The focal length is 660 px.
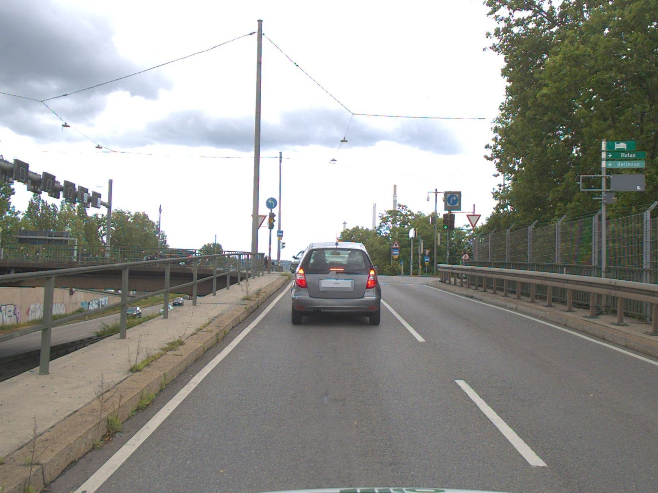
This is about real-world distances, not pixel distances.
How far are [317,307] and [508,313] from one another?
5.49 metres

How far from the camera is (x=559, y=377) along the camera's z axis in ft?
25.6

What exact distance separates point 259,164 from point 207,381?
82.9 ft

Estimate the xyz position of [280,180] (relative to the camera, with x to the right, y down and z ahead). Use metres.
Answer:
(-4.83, -6.30, 66.78)

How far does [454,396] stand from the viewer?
6780 millimetres

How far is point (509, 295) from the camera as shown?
19881 millimetres

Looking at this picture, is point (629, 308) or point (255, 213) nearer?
point (629, 308)

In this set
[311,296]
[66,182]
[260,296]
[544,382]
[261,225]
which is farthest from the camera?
[66,182]

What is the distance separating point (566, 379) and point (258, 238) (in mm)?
24886

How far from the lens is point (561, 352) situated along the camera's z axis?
9547 mm

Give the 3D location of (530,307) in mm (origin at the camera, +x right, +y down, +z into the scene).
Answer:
(4849, 1398, 15812)

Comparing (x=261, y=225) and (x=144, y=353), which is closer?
(x=144, y=353)

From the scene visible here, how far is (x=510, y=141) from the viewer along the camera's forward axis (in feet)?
80.1

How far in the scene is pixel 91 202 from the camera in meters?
56.2

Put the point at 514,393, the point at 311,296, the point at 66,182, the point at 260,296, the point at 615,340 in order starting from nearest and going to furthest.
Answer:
the point at 514,393 < the point at 615,340 < the point at 311,296 < the point at 260,296 < the point at 66,182

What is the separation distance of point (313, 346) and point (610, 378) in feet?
14.0

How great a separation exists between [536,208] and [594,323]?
628 inches

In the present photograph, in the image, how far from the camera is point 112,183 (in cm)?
6145

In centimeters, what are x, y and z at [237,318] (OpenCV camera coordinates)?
(-169, 126, 1239)

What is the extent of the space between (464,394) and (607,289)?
23.3ft

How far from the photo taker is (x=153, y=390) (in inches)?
253

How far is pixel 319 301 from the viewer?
12.3m

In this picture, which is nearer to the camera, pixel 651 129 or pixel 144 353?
pixel 144 353
